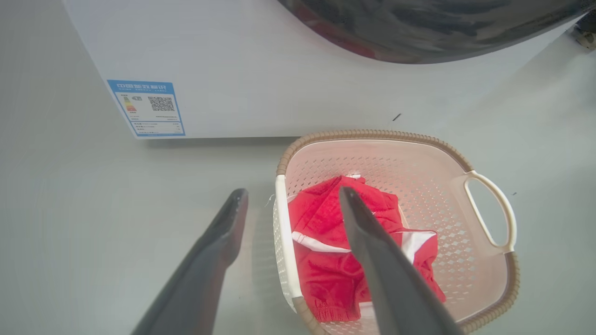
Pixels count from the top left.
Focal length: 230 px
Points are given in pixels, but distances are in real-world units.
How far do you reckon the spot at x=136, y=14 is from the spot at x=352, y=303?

approx 36.7cm

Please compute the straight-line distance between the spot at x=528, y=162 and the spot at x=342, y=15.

approx 83.6cm

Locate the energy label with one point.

x=147, y=108

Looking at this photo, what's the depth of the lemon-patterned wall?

I can't see the lemon-patterned wall here.

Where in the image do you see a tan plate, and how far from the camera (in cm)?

I can't answer that: there isn't a tan plate in the photo.

